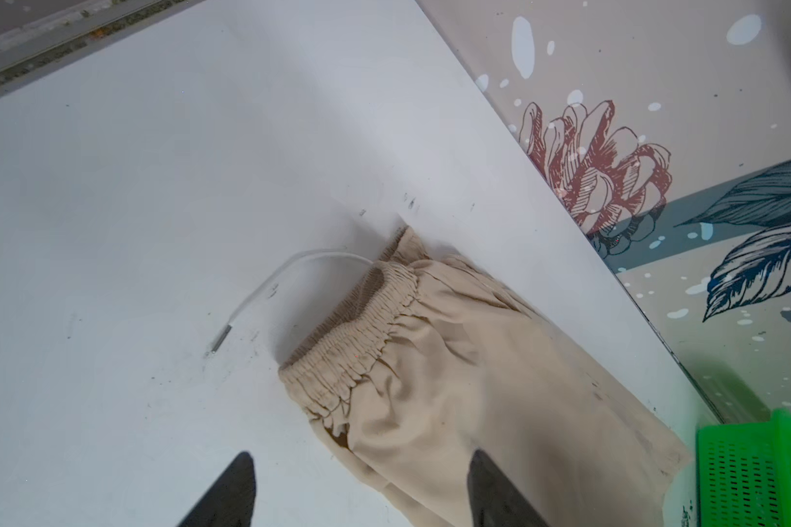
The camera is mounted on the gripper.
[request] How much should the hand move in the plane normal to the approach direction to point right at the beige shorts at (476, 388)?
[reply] 10.4 centimeters right, 11.9 centimeters down
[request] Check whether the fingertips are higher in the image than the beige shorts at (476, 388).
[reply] no
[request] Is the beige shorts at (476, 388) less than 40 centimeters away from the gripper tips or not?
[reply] yes
